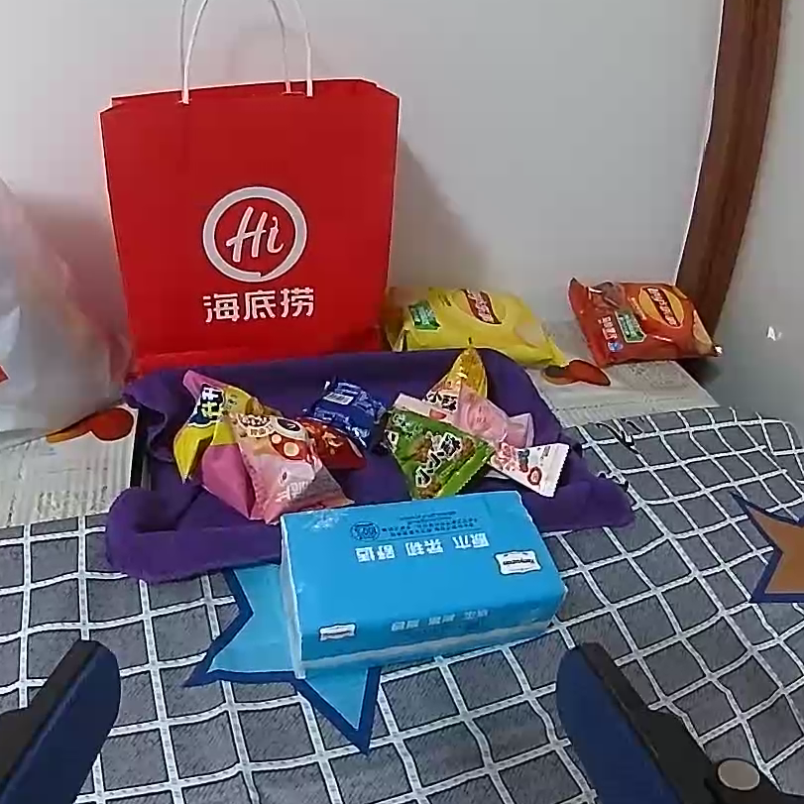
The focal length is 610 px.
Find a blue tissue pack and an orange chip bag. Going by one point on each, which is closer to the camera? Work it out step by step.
Blue tissue pack: pixel (414, 579), depth ≈ 32.9 cm
Orange chip bag: pixel (642, 321), depth ≈ 63.2 cm
Comparison: 32.9 < 63.2
Closer: blue tissue pack
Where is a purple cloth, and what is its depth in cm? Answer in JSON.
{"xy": [162, 529], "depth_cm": 40.6}
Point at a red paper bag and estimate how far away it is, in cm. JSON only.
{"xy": [251, 222], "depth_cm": 45.2}
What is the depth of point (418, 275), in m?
0.641
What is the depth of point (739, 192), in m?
0.578
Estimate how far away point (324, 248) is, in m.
0.479
